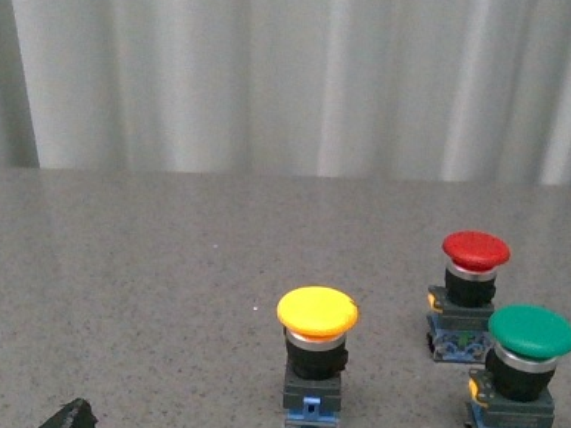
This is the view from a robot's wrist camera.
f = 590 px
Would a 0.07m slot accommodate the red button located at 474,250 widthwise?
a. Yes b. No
a
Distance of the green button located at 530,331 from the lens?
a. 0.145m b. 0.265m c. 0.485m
b
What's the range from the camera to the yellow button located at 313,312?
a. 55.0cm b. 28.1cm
b
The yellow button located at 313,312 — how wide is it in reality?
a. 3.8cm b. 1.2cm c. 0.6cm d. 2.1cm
a
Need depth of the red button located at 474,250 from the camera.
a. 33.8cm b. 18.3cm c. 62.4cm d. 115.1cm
a
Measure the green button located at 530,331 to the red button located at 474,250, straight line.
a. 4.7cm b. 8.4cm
b
